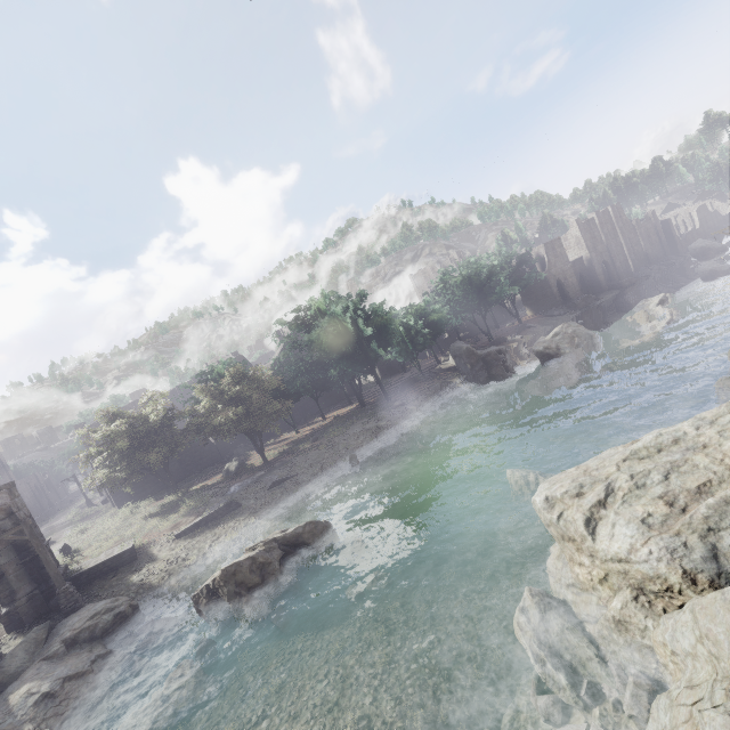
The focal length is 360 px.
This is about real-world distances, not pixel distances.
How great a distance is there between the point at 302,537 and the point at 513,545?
8.43 metres

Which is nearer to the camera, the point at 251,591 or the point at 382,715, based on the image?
the point at 382,715

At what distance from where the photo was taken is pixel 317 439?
103 feet

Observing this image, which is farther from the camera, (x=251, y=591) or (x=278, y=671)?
(x=251, y=591)

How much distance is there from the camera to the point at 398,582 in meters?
13.2

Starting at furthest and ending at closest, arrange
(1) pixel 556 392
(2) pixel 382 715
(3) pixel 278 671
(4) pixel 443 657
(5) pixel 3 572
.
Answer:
(1) pixel 556 392, (5) pixel 3 572, (3) pixel 278 671, (4) pixel 443 657, (2) pixel 382 715

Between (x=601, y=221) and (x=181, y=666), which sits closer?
(x=181, y=666)

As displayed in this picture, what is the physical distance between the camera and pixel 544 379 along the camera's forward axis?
2780cm

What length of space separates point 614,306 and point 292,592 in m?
54.0

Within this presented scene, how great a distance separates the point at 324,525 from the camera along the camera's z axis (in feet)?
54.0

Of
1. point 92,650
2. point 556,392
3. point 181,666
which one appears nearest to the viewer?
point 181,666

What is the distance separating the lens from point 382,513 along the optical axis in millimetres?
18625

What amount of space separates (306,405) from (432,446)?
2689 cm

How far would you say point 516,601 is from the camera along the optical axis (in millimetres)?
10695

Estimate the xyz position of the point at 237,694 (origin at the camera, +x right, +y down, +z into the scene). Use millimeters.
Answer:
(-3860, 9988, 11078)

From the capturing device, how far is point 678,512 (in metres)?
7.53

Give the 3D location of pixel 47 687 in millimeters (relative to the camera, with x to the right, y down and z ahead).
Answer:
(-10362, 10511, 11906)

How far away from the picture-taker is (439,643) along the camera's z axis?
1019cm

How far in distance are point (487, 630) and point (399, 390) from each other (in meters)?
29.7

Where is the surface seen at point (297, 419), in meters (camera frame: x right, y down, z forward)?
(-8.71, 6.95, 46.84)

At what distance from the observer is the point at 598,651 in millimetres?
7773

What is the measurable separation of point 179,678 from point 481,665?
32.4 ft

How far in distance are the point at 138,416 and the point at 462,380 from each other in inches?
1168
